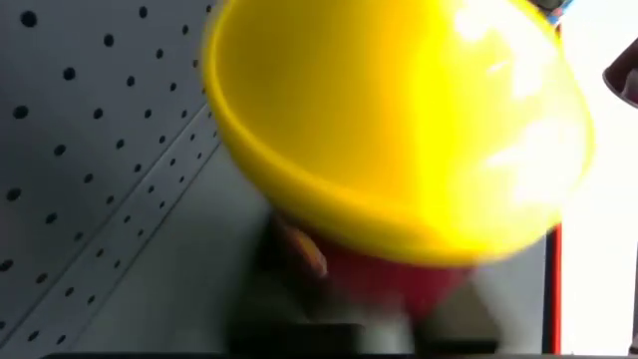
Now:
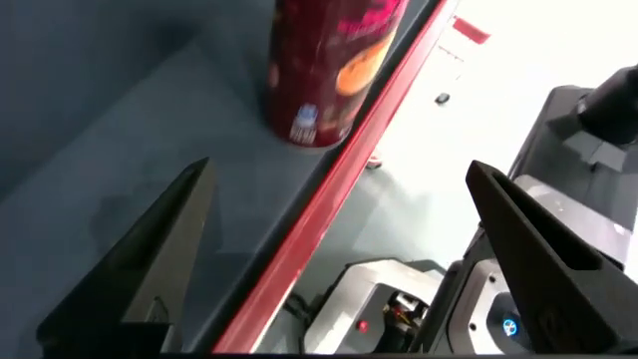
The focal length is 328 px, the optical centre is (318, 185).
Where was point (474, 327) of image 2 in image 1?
out of view
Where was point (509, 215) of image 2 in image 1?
on the gripper
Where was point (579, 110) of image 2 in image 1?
out of view
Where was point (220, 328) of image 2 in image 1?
out of view
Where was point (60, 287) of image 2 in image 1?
out of view
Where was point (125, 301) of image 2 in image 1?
on the gripper
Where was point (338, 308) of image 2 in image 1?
out of view
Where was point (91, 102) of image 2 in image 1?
out of view
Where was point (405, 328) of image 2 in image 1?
out of view
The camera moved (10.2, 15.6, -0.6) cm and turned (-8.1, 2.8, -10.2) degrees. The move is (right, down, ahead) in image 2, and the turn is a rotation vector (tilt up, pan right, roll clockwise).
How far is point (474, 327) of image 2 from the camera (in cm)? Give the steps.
In image 1: out of view, so can't triangulate
Depth ≈ 34.8 cm
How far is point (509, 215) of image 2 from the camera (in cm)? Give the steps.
In image 1: it moves with the camera, so can't triangulate
Depth ≈ 10.5 cm
